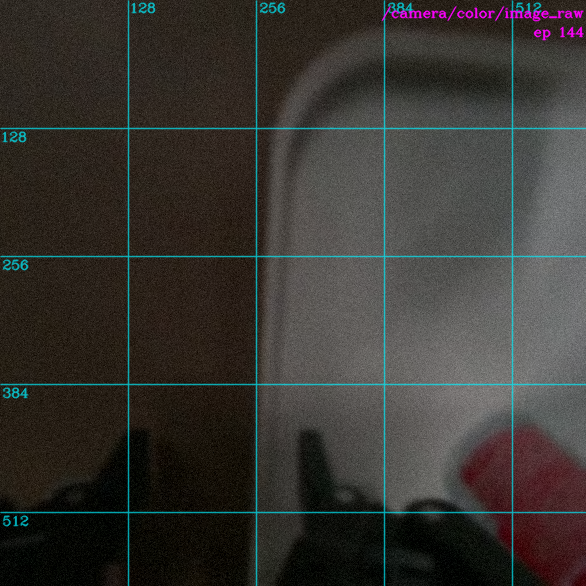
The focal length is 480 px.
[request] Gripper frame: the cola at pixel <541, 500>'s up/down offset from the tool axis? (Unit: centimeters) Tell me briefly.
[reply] About 2.3 cm down.
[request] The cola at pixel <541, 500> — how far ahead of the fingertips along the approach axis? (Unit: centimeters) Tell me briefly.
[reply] 1.1 cm ahead.
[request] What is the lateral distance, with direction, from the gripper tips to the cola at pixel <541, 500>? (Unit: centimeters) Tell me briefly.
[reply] Probably 11.3 cm right.
